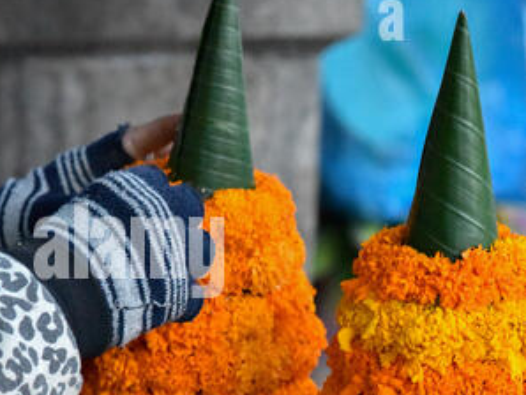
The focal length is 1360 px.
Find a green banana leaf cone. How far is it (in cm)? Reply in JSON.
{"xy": [454, 164], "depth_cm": 86.6}
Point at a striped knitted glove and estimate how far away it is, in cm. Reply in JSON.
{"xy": [122, 256], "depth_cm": 90.9}
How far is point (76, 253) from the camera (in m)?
0.906
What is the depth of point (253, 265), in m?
0.949
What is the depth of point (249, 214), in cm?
94.6
